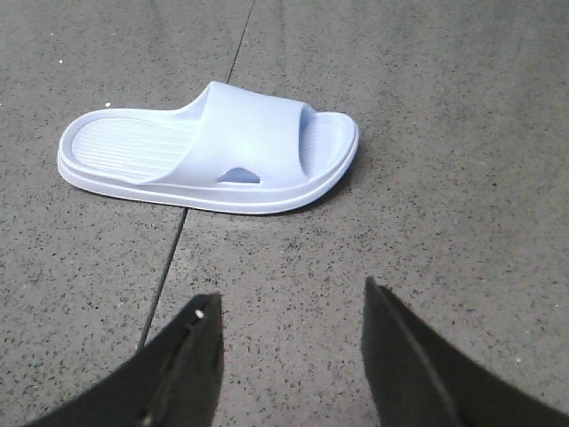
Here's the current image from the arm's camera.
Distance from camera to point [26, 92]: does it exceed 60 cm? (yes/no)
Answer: no
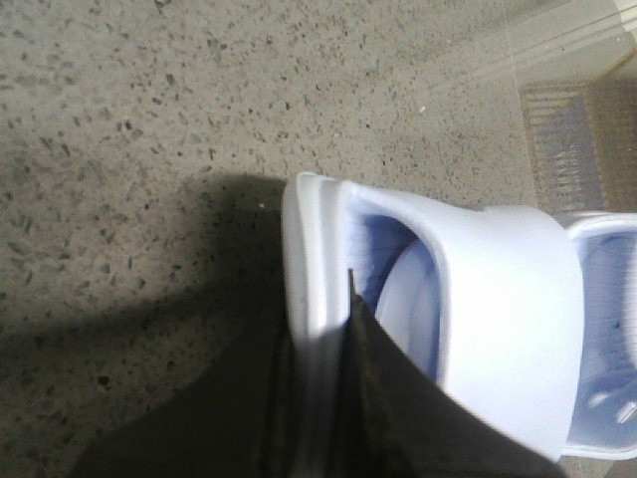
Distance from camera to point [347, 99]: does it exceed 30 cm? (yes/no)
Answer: no
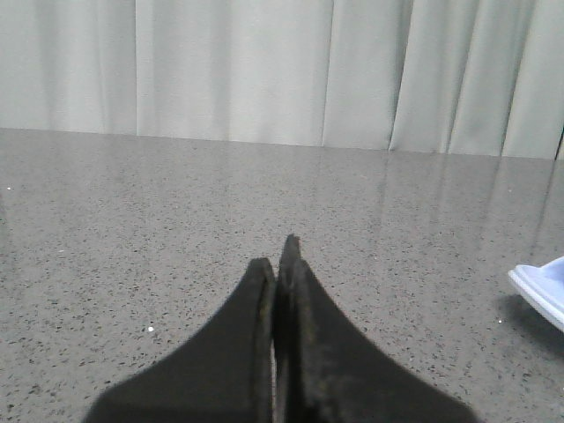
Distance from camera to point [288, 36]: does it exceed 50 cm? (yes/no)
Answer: yes
